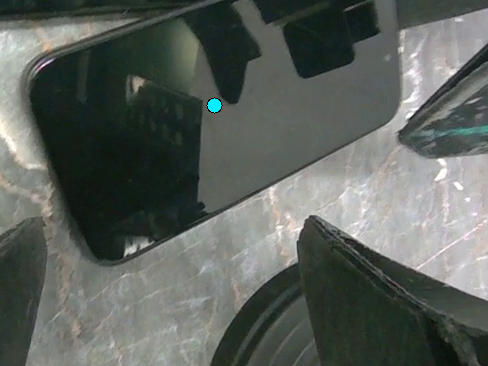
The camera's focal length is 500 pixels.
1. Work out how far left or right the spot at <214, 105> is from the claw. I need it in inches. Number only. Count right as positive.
0.6
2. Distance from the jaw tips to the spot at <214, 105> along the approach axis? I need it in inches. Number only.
1.5
